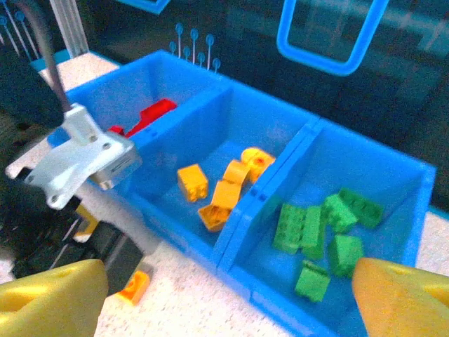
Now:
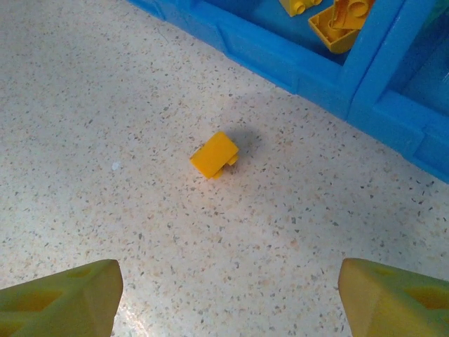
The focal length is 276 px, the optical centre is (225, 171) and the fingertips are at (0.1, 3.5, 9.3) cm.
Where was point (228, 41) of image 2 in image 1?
[148, 220]
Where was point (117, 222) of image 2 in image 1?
out of view
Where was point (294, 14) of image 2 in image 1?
[190, 201]
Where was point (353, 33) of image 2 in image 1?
[221, 223]
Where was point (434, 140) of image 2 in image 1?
[255, 293]
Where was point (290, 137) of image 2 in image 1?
[183, 285]
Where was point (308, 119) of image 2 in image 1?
[195, 272]
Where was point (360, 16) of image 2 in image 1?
[224, 216]
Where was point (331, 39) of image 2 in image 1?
[210, 224]
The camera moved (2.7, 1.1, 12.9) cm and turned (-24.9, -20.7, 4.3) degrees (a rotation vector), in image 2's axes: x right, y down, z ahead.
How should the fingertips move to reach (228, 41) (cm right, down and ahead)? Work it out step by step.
Match in image 1: (148, 220)
Lens distortion: small
Corrected for the turn = (148, 220) rotated by (24.9, 20.7, -4.3) degrees = (250, 99)
Disparity in y = 99 − 41 = 58 px
Pixels from centre = 99 − 171 = -72 px
Depth = (focal length × move down − pixels from centre × move ahead) / disparity = (276 × 1.1 − (-72) × 12.9) / 58 = (303.6 − (-928.8)) / 58 = 1232.4 / 58 = 21.2 cm
Right of the camera = (x − centre x) × depth / focal length = (228 − 225) × 21.2 / 276 = 0.2 cm
Down from the camera = (y − centre y) × depth / focal length = (41 − 171) × 21.2 / 276 = -10.0 cm
From the fingertips = (right, down, depth) − fingertips = (0.2, -10.0, 21.2) − (0.1, 3.5, 9.3) = (0.1, -13.5, 11.9) cm
Between the fingers? no
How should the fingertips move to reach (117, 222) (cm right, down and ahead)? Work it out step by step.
Match in image 1: out of view, so can't triangulate
Estimated depth ≈ 23.5 cm
Right of the camera = (x − centre x) × depth / focal length = (117 − 225) × 23.5 / 276 = -9.2 cm
Down from the camera = (y − centre y) × depth / focal length = (222 − 171) × 23.5 / 276 = 4.3 cm
From the fingertips = (right, down, depth) − fingertips = (-9.2, 4.3, 23.5) − (0.1, 3.5, 9.3) = (-9.3, 0.8, 14.2) cm
Between the fingers? no
